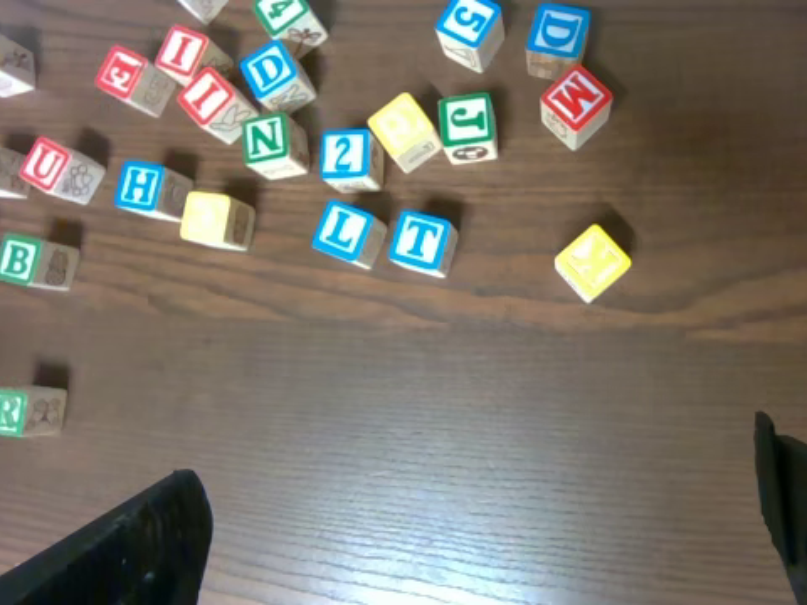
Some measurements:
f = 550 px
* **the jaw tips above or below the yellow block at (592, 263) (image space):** Below.
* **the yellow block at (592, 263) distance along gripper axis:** 204 millimetres.
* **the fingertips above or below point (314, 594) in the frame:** Above.
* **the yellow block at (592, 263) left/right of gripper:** Right.
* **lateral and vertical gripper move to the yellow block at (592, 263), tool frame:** 67 millimetres right, 32 millimetres down.
